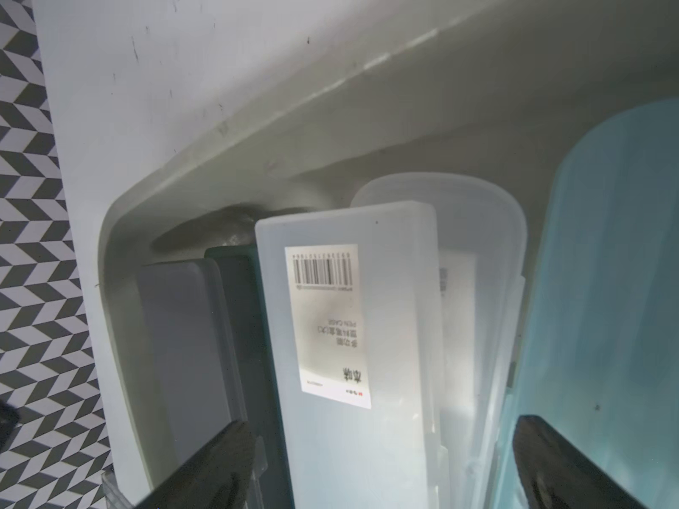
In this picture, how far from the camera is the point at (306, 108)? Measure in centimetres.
7.2 centimetres
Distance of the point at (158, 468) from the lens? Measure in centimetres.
16.9 centimetres
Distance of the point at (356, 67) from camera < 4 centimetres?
no
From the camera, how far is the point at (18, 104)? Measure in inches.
14.5 inches
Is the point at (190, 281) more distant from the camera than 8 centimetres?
yes
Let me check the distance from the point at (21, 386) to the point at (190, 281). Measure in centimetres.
50.8 centimetres
